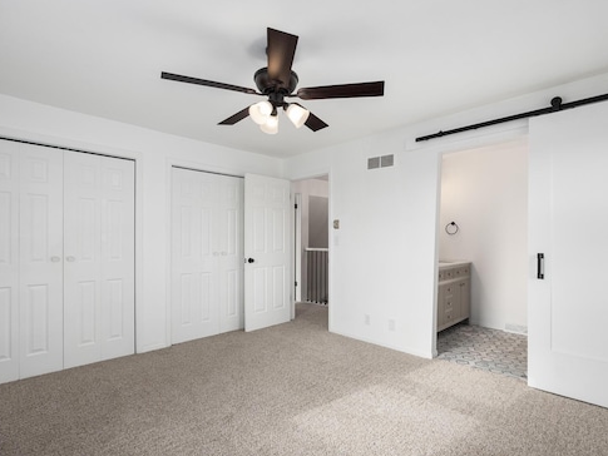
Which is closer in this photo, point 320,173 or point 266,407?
point 266,407

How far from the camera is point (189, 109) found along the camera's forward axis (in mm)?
3194

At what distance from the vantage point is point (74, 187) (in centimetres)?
327

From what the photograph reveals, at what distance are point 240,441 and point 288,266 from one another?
3.11m

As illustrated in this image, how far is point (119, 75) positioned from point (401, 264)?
318 centimetres

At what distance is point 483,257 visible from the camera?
4.86 metres

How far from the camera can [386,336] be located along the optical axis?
383 cm

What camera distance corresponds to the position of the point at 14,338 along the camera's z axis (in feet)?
9.49

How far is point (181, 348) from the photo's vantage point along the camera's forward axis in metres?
3.75

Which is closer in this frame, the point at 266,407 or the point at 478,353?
the point at 266,407

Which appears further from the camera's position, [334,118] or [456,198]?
[456,198]

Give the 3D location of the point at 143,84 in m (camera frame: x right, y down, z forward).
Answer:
(-1.30, -1.16, 2.71)

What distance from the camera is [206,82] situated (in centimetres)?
198

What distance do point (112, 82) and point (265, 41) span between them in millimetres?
1379

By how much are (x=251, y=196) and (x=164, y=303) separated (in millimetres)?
1760

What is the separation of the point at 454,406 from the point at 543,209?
175cm

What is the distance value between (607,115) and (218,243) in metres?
4.03

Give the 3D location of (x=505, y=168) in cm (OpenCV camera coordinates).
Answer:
(282, -83, 467)

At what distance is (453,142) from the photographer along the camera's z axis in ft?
11.0

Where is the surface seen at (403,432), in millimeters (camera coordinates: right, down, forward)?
(639, 1327, 2088)

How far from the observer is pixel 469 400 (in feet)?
8.30

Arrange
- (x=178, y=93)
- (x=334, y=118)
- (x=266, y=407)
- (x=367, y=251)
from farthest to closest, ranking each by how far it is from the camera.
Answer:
(x=367, y=251), (x=334, y=118), (x=178, y=93), (x=266, y=407)

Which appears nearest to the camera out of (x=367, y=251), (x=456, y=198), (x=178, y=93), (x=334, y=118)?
(x=178, y=93)
